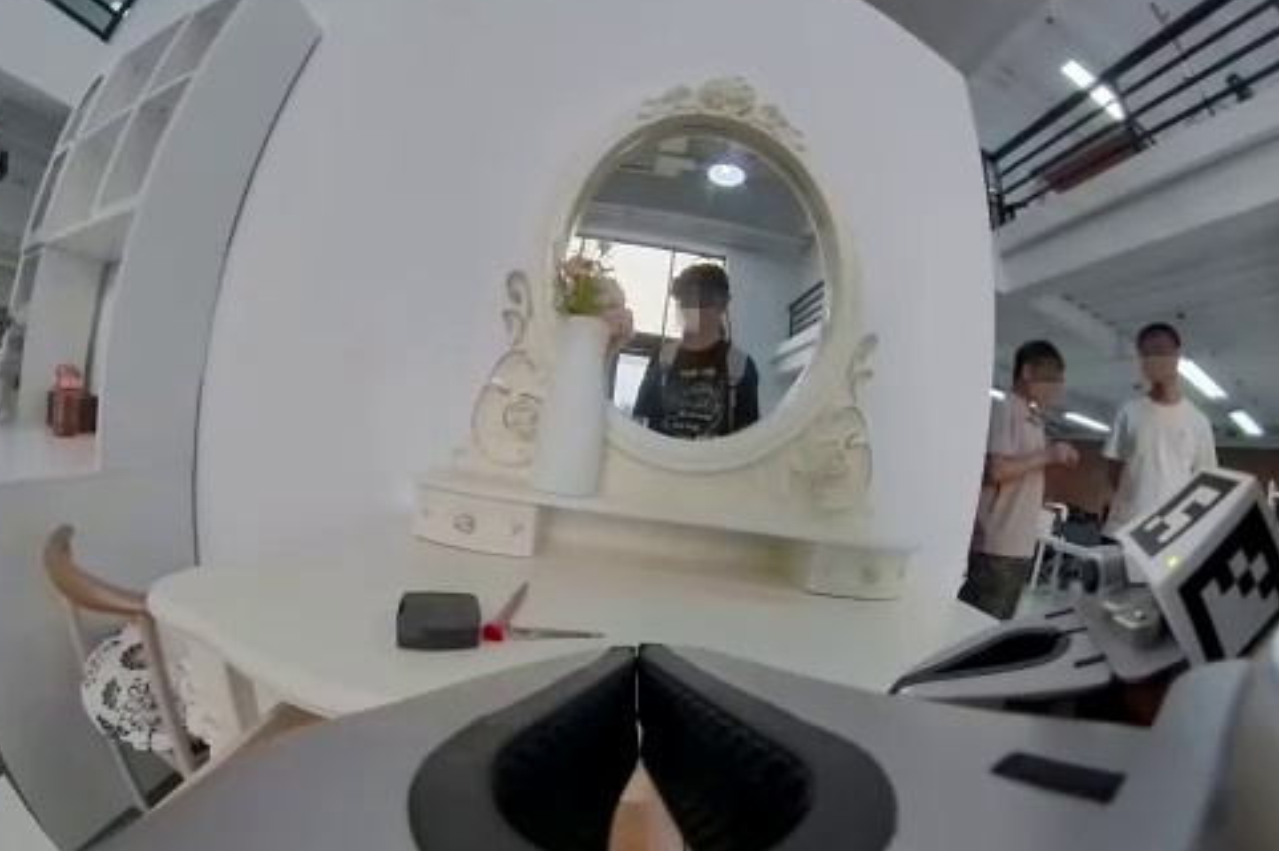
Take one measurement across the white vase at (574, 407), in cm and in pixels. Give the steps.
Actual size ≈ 23.7 cm
Opposite edges: (562, 494), (587, 318)
Size in pixels = sqrt((587 - 562)^2 + (494 - 318)^2) = 178 px
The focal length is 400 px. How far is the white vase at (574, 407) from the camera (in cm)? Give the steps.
Depth = focal length * actual size / size in pixels = 400 * 23.7 / 178 = 53.3 cm
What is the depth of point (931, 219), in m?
0.629
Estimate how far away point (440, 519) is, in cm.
50.0
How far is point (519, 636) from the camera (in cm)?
32.0
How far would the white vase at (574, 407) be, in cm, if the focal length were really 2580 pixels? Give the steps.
Depth = focal length * actual size / size in pixels = 2580 * 23.7 / 178 = 343.5 cm
